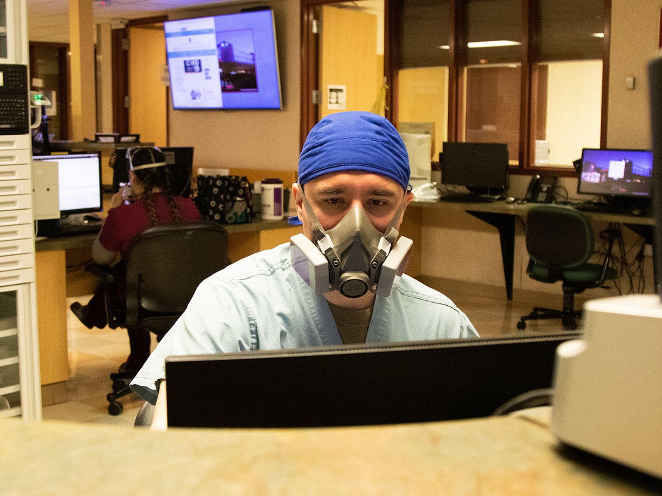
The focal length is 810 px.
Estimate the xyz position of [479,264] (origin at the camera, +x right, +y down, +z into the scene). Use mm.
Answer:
(1395, 152, 7644)

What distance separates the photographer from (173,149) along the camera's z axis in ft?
18.3

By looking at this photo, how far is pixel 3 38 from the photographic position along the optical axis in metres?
3.46

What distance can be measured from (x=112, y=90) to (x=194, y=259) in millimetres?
7950

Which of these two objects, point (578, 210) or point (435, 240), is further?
point (435, 240)

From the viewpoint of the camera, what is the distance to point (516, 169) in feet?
23.8

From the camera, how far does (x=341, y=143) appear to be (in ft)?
5.03

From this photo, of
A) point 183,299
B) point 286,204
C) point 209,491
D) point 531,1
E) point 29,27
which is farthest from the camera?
point 29,27

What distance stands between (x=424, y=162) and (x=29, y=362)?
4691 millimetres

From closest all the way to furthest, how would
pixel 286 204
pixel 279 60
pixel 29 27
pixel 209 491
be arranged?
pixel 209 491
pixel 286 204
pixel 279 60
pixel 29 27

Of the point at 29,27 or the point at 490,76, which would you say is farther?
the point at 29,27

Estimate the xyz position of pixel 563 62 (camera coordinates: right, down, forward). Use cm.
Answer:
(201, -161, 706)

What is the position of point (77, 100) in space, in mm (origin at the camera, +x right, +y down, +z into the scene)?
(-2756, -1607, 8787)

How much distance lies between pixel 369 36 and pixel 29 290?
6287 millimetres

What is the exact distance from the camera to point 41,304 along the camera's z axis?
13.9 feet

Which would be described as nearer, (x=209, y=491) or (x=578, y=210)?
(x=209, y=491)

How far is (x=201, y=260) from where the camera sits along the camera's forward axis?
4123mm

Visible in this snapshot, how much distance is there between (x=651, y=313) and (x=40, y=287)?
163 inches

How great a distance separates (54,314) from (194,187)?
12.4 feet

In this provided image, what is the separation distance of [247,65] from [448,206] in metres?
3.42

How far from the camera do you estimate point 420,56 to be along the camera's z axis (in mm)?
7983

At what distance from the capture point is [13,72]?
3.47 m

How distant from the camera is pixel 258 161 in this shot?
939 centimetres
